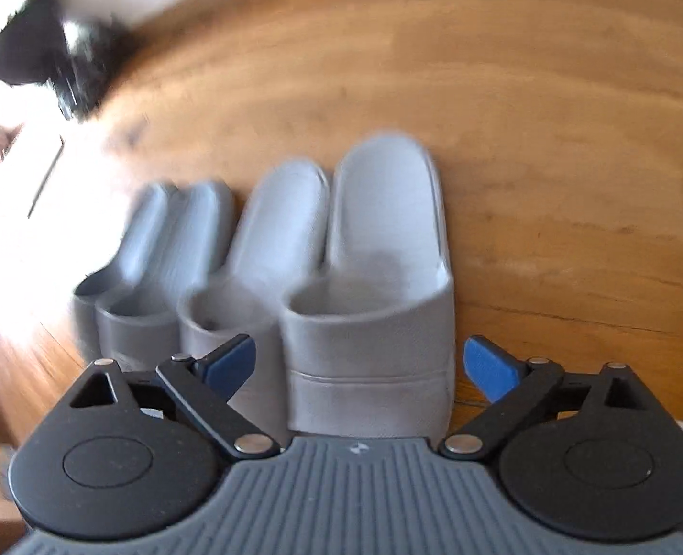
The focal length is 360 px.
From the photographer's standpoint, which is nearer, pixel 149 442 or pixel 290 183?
pixel 149 442

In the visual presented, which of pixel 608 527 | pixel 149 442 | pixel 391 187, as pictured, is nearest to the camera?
pixel 608 527

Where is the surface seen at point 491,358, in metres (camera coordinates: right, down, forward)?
(0.049, 0.027, 0.108)

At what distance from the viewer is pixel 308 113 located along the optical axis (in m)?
0.329

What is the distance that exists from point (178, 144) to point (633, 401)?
50.5 cm

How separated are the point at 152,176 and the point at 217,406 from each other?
1.486 ft

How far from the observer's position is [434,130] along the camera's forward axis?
0.266 m

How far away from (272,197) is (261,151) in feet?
0.221

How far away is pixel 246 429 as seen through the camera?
66mm

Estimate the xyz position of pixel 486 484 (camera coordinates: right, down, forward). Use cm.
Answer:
(2.3, 3.4, 4.7)

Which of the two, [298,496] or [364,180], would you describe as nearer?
[298,496]

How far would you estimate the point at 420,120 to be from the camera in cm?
27.3

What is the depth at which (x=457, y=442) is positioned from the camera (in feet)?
0.199

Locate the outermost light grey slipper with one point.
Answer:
(379, 270)

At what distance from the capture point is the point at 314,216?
28.5 centimetres

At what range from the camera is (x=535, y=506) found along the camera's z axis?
4.1 centimetres

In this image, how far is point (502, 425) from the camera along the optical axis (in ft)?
0.208

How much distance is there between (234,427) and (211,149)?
38.5 cm
